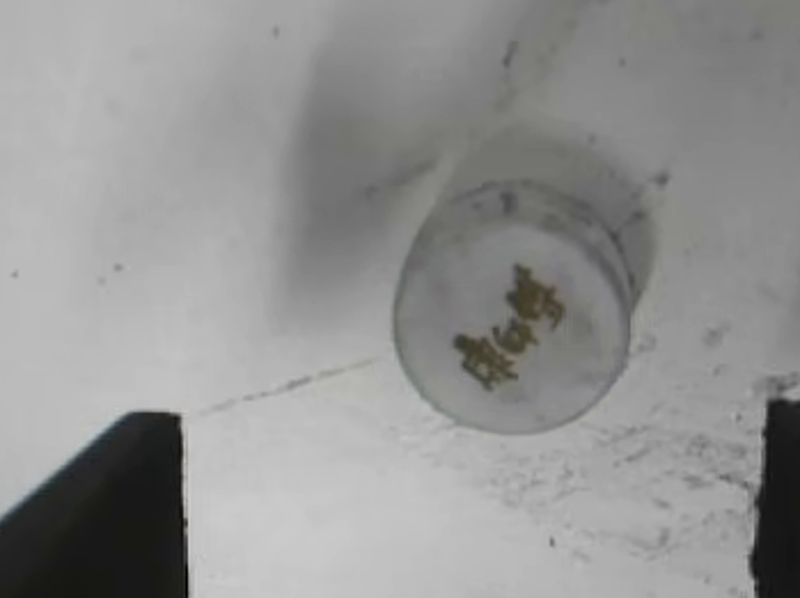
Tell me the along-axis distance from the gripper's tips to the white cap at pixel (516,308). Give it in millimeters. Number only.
24
